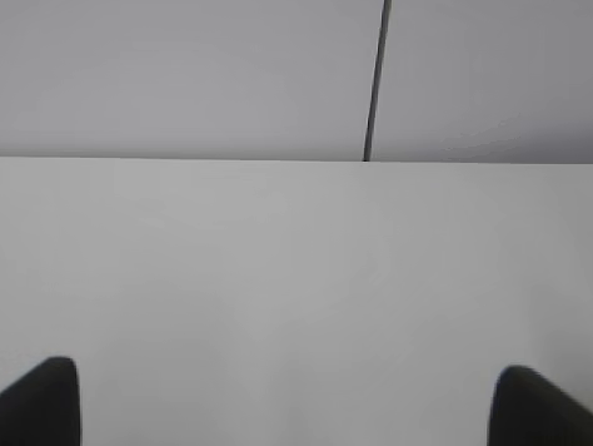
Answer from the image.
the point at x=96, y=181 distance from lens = 567 mm
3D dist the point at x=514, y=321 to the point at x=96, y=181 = 378 mm
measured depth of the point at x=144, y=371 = 393 mm
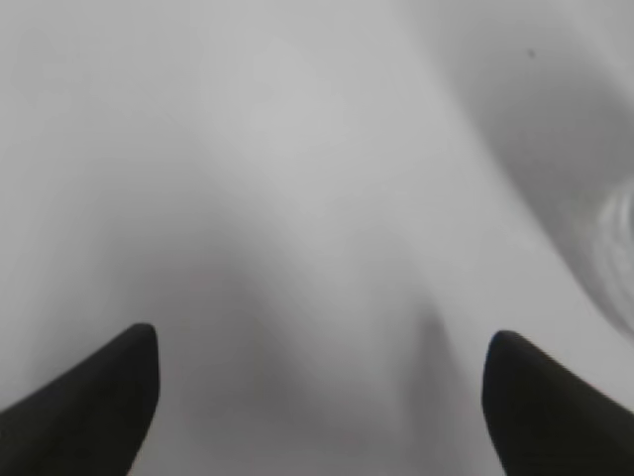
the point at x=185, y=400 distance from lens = 150 mm
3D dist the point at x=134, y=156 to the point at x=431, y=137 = 114 mm
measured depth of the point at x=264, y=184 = 181 mm
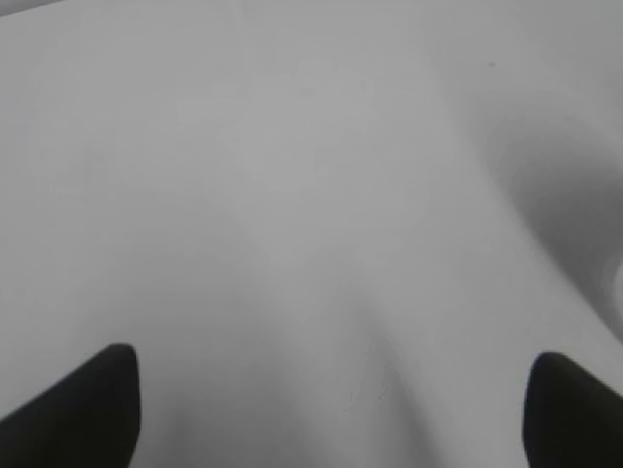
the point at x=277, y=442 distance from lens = 222 mm
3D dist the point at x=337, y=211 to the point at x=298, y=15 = 177 mm
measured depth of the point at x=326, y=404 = 229 mm
